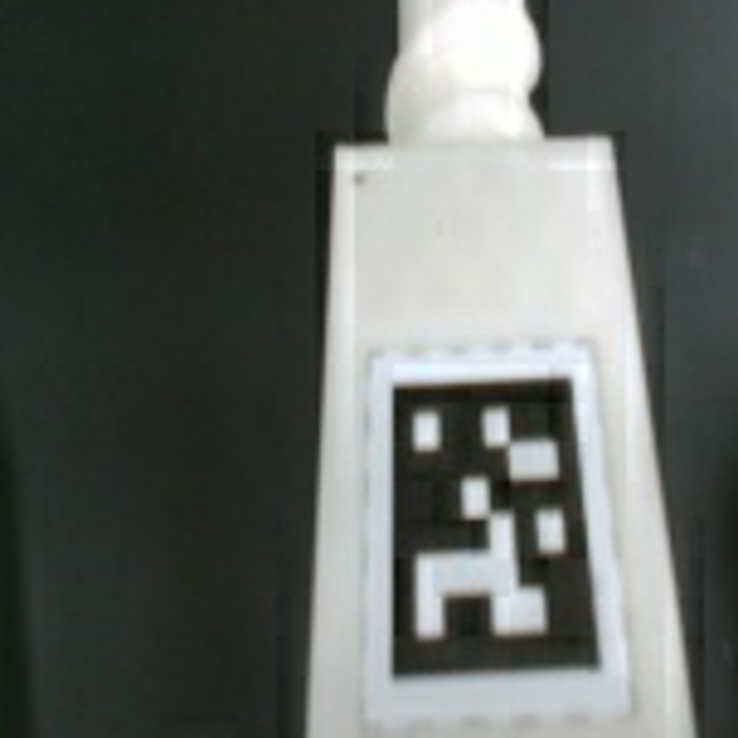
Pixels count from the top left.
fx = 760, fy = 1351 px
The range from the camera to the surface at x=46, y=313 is 10 inches.
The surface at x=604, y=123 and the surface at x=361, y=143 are 3 inches apart.
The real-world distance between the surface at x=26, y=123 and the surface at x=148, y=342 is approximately 2 inches.
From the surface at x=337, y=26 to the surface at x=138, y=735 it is 5 inches.
